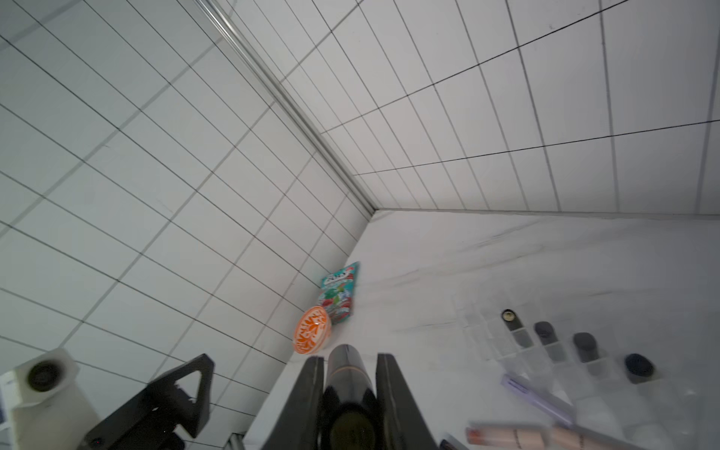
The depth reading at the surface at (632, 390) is thirty centimetres.
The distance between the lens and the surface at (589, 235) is forty-two centimetres.
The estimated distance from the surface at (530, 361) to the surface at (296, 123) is seventy-two centimetres.
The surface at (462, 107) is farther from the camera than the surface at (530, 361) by eight centimetres.
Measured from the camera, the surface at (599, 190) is forty-two centimetres away.
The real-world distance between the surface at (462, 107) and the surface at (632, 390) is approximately forty-three centimetres.
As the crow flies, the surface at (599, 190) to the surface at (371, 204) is fifty-eight centimetres.
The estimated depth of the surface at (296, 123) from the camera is seventy-three centimetres.
